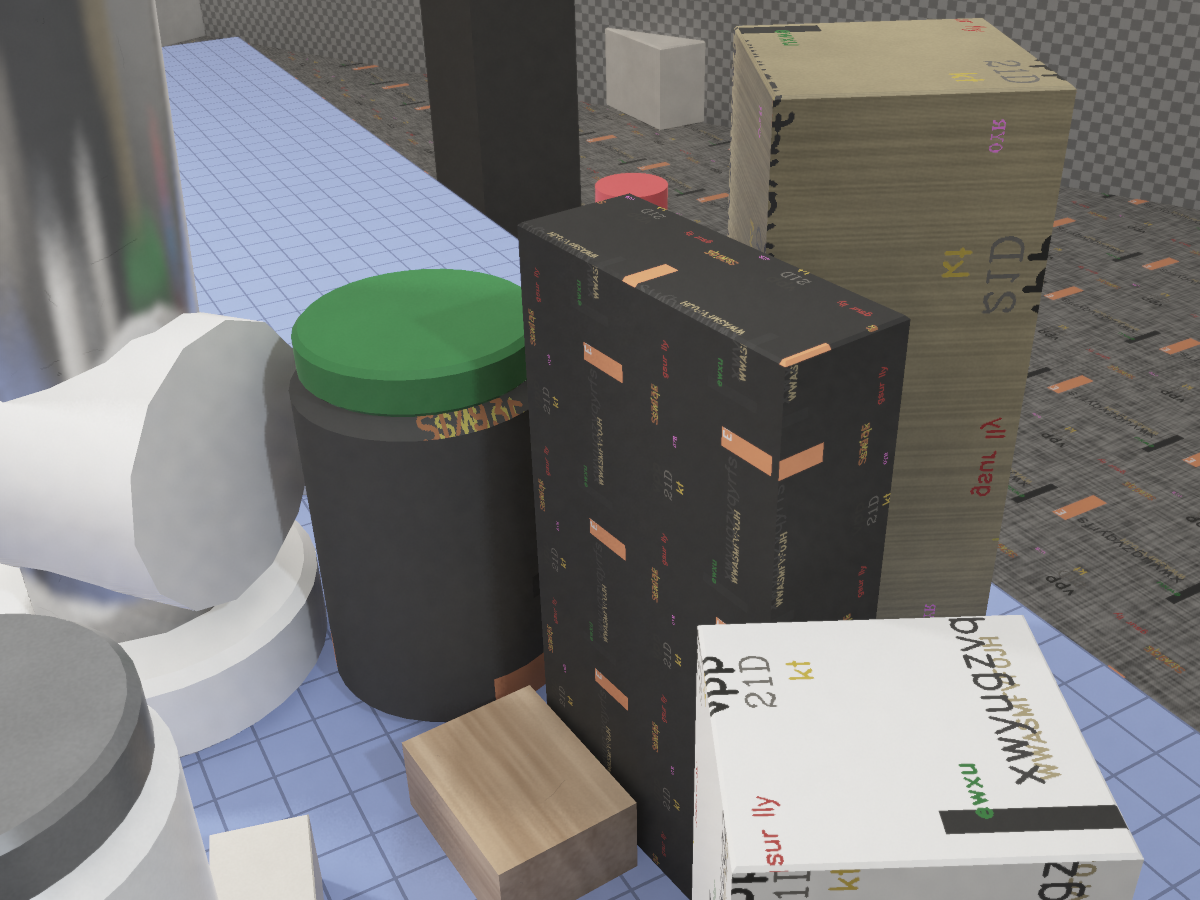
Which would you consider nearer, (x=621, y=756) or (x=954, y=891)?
(x=954, y=891)

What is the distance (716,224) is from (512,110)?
32.00 inches

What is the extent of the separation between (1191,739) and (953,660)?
20.0 cm

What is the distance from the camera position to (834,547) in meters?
0.28

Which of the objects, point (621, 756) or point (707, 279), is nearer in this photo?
point (707, 279)

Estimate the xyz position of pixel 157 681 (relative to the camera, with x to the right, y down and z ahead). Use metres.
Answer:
(-0.139, 0.072, 0.390)

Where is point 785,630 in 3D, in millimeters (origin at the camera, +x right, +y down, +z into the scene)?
(39, 38, 262)

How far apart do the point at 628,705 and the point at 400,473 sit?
0.09 metres

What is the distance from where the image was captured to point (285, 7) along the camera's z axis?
13.306 feet

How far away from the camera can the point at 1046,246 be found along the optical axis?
1.021ft

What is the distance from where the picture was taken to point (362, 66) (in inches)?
154.53

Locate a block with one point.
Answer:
(521,802)

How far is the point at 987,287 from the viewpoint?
0.32 meters

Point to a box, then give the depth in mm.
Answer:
(691,472), 282 mm

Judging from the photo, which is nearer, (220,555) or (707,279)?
(707,279)

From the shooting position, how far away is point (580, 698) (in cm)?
37.2

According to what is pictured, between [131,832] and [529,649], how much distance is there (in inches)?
8.24

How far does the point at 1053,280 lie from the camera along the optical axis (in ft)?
7.85

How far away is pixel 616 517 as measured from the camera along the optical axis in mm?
318
